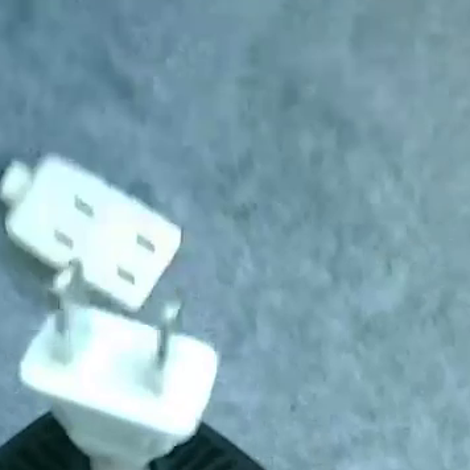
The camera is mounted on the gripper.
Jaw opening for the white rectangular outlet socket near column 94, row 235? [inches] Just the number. 1.2
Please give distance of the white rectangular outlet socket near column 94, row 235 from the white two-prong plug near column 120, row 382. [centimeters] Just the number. 9.4
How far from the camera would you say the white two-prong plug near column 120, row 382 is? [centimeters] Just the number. 9.8
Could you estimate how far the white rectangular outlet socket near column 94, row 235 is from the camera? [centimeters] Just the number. 18.5
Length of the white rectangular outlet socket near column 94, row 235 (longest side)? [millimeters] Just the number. 60
